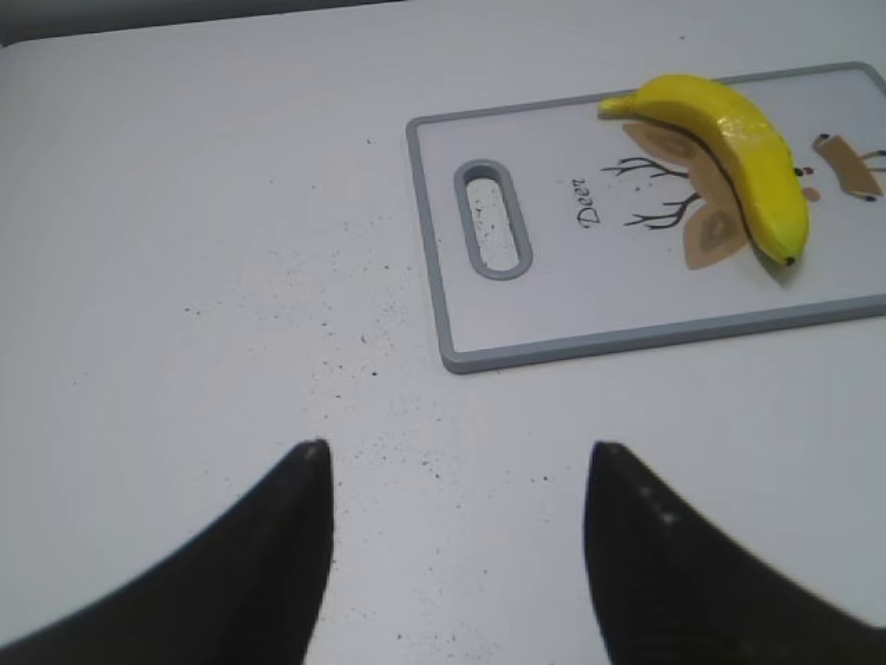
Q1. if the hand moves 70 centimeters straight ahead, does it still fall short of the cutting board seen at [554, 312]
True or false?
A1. false

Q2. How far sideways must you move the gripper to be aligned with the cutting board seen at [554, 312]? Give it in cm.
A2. right 6.0 centimeters

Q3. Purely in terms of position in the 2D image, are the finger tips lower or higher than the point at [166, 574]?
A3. higher

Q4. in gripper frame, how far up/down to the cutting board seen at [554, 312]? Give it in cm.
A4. down 6.8 centimeters

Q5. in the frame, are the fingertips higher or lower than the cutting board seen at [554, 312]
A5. lower

